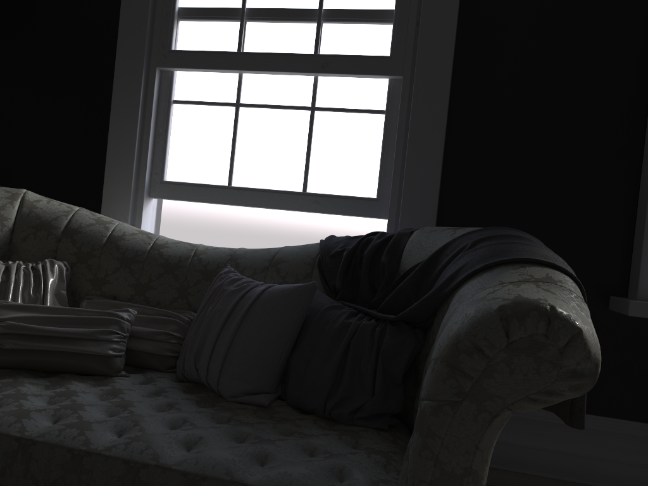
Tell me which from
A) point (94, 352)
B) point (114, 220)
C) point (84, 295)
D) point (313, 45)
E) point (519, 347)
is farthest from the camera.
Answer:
point (313, 45)

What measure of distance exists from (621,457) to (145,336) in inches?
89.4

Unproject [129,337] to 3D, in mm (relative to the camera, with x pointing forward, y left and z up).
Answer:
(2237, 776, -332)

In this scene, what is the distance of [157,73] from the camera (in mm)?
3122

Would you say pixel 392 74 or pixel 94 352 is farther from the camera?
pixel 392 74

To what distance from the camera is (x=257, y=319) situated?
196 cm

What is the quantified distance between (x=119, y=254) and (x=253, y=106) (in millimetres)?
1109

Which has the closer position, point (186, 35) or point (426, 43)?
point (426, 43)

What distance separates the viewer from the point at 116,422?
1608mm

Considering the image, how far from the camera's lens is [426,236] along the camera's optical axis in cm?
210

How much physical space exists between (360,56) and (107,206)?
160 cm

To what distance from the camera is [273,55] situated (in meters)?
2.97

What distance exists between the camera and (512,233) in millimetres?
1808

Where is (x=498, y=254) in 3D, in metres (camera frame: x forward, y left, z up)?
(1.62, -0.50, 0.00)

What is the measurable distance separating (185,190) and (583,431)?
2.40m

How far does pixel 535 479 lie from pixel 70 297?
233cm

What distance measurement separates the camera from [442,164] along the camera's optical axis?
2752 mm

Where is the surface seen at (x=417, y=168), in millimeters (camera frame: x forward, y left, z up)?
(2774, -461, 426)

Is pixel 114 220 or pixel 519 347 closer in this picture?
pixel 519 347

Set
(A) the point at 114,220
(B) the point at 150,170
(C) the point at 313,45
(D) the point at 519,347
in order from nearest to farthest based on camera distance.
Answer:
(D) the point at 519,347
(A) the point at 114,220
(C) the point at 313,45
(B) the point at 150,170

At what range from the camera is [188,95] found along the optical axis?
10.4 feet

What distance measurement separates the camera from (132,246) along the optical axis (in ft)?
8.38

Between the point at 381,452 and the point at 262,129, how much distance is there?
1983 mm
